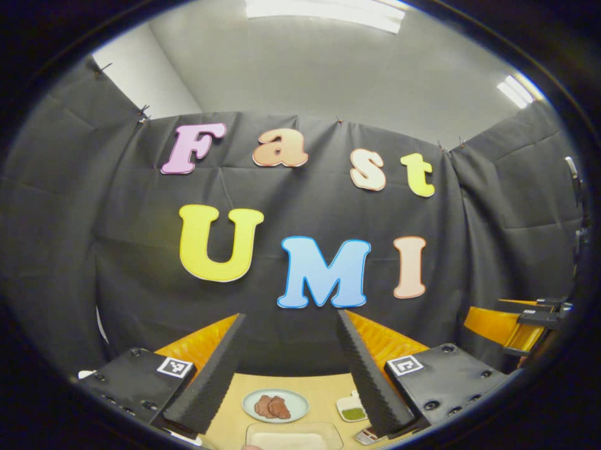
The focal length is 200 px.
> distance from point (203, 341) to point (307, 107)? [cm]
262.2
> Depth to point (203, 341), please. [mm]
93
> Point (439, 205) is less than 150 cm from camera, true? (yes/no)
Yes
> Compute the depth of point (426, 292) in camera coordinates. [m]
0.708
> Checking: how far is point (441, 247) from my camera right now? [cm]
73.8
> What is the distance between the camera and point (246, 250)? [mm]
753
